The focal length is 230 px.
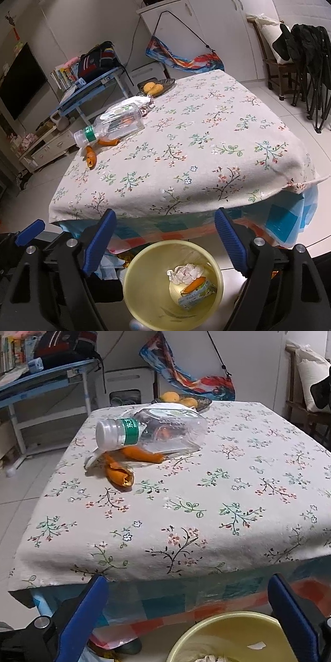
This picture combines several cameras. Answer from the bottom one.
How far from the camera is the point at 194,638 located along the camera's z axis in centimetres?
29.8

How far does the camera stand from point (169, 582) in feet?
0.774

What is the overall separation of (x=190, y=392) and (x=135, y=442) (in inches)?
44.17

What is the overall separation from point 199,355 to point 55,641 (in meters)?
1.428

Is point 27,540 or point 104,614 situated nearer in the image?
point 27,540

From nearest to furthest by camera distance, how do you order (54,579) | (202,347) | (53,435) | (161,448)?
(54,579) < (161,448) < (202,347) < (53,435)

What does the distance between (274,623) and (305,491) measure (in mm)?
204

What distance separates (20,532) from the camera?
83.8 centimetres

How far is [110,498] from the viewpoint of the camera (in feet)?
0.850

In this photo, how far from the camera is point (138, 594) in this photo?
0.245m

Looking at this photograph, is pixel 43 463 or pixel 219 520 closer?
pixel 219 520

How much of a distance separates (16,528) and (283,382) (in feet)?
5.855

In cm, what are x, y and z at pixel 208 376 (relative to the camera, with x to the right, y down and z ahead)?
(24.7, -74.4, 123.1)

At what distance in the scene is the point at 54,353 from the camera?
87.0 centimetres

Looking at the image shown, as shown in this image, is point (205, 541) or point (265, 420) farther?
point (265, 420)

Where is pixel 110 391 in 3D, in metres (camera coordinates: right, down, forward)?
(-0.344, -0.642, 1.252)

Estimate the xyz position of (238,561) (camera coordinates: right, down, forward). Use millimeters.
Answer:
(75, 66, 215)

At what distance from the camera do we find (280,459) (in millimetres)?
321

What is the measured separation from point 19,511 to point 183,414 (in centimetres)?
100.7

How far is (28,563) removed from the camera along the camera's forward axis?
19.6 cm

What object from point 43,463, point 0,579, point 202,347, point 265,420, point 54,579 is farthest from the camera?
point 43,463

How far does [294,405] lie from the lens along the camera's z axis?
1.226m

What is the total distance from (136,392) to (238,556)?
4.294 feet
